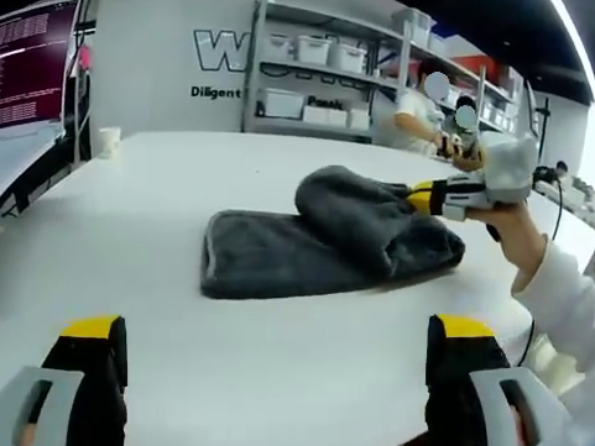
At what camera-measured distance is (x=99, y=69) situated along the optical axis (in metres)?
1.715

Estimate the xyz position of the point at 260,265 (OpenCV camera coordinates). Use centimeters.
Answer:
(-4.0, 4.7, 28.5)

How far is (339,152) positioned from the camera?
1.007 m

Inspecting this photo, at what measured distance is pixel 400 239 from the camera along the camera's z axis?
0.335 meters

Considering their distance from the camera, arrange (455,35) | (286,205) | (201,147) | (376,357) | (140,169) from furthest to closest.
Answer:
(455,35) → (201,147) → (140,169) → (286,205) → (376,357)

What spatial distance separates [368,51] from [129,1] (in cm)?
283.9

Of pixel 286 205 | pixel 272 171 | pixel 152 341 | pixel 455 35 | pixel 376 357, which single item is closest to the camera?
pixel 152 341

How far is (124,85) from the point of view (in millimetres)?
1942

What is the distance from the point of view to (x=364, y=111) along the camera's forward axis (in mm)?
2643

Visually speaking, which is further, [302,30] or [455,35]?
[455,35]

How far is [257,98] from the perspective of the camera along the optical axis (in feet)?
7.921

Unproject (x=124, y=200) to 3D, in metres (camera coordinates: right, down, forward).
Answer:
(-0.305, -0.035, 0.390)

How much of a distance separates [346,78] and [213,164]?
2770mm

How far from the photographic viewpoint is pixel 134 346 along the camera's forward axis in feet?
0.557

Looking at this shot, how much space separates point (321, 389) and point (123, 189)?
0.481m

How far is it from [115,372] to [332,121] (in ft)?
9.143

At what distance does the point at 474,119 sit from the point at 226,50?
8.381 ft

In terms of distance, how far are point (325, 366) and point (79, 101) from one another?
2905mm

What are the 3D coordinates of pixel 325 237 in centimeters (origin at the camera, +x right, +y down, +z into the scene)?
(3.9, 2.0, 35.9)

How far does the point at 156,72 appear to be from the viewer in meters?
2.076

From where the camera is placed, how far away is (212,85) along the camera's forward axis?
7.803ft

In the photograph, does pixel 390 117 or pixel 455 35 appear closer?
pixel 390 117

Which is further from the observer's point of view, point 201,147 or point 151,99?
point 151,99
